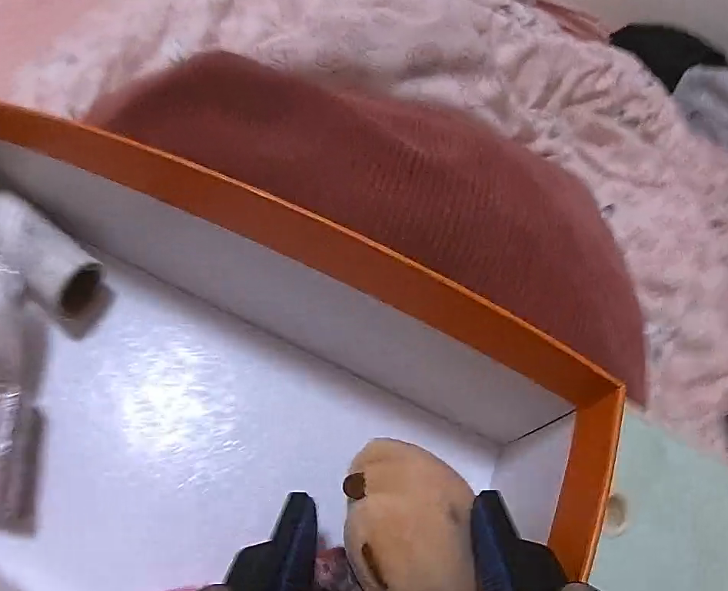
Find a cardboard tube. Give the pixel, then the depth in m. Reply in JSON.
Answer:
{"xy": [48, 261], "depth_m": 0.135}

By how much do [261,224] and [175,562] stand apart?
0.101 metres

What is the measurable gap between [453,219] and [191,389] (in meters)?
0.118

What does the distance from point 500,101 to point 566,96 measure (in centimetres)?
28.5

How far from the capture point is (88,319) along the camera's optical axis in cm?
14.9

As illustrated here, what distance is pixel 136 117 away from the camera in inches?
7.18

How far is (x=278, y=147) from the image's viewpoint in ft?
0.607

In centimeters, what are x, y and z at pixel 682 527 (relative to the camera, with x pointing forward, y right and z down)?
(15.9, 14.6, 9.9)

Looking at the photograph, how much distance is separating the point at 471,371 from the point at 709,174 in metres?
0.726

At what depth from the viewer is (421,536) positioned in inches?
3.85

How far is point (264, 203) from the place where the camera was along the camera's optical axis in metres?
0.113

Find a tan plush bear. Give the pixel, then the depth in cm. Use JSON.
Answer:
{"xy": [408, 537], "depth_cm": 9.7}

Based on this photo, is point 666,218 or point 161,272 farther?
point 666,218

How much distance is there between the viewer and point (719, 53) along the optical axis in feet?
2.373

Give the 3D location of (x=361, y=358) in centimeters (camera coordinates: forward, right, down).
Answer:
(14.6, -0.1, 2.0)

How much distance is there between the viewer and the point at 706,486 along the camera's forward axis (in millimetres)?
173

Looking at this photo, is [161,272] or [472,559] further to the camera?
[161,272]

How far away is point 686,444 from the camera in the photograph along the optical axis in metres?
0.182

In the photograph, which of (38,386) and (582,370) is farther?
(38,386)
